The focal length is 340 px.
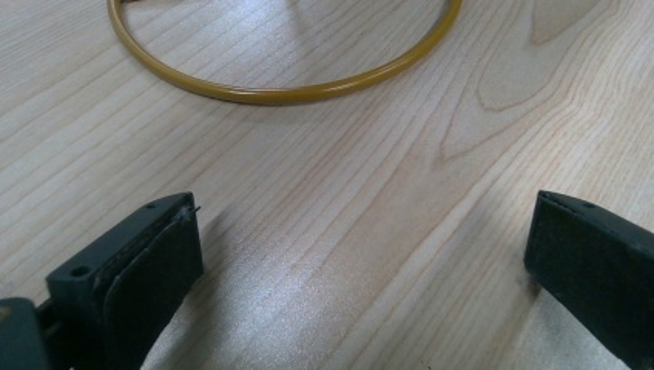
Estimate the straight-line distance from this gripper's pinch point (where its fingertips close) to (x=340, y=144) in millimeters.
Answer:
22

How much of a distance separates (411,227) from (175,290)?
0.065 m

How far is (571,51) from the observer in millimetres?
131

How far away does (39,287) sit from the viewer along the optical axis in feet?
0.309

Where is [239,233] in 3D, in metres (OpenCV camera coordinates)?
(-0.026, 0.014, 0.100)

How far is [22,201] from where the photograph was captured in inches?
4.17

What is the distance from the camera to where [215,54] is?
133mm

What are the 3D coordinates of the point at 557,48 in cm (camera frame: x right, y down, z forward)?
(9.1, -5.4, 13.2)

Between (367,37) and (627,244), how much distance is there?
4.38 inches

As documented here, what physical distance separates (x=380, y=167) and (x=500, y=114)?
49mm

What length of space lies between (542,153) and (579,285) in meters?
0.058

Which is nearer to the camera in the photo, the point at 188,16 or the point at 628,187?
the point at 628,187

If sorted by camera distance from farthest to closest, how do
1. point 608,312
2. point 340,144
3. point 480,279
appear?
point 340,144, point 480,279, point 608,312

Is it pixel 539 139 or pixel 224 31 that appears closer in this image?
pixel 539 139

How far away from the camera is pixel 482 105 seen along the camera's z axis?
12.0 centimetres

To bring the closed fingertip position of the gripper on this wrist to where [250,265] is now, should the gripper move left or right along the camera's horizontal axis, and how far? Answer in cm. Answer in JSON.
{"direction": "left", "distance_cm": 3.2}

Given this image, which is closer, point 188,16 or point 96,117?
point 96,117

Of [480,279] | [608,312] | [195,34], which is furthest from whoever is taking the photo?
[195,34]

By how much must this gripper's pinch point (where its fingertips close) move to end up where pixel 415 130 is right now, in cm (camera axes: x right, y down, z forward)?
(2.1, -2.6, 0.2)

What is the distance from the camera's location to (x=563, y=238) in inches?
2.73

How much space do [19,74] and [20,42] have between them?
0.019 meters

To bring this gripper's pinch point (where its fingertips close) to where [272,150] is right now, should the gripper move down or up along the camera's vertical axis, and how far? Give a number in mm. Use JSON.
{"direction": "up", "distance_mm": 19}

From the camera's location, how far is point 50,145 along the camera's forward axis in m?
0.115

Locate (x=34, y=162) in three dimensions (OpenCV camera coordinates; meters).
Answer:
(-0.099, -0.008, 0.112)

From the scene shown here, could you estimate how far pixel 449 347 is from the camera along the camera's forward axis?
8.6 cm

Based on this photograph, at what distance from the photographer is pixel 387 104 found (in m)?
0.121

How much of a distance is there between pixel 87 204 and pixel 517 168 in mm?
138
